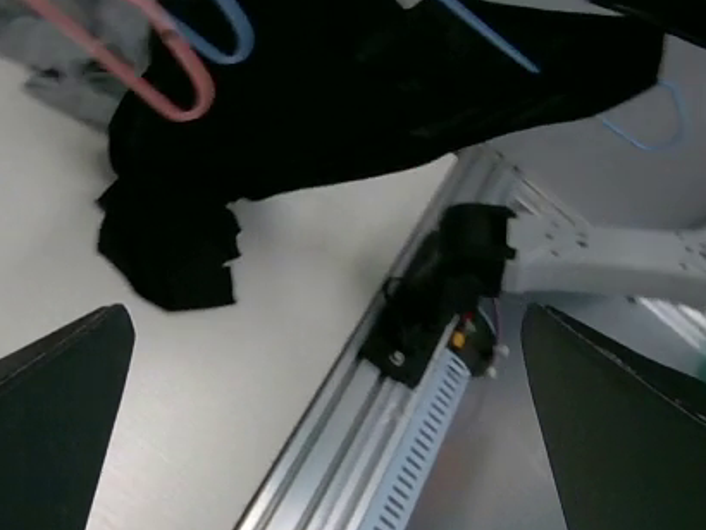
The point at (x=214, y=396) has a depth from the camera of 58 centimetres.
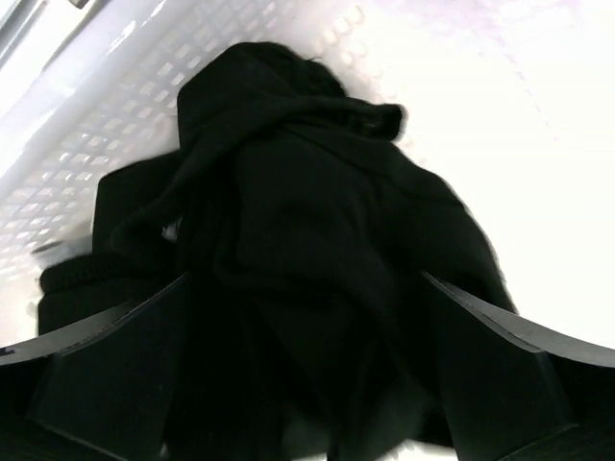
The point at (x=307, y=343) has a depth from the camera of 13 centimetres.
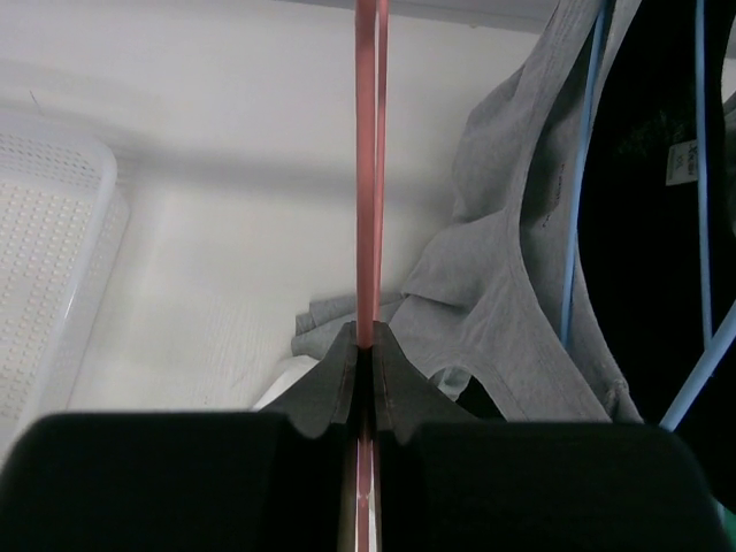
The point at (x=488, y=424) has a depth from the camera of 3 centimetres.
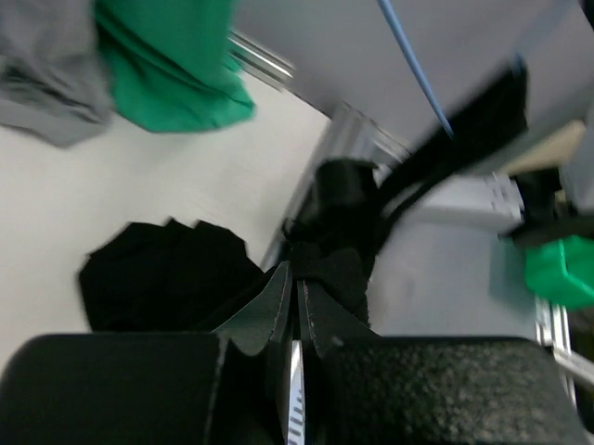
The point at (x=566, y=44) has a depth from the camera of 51 centimetres.
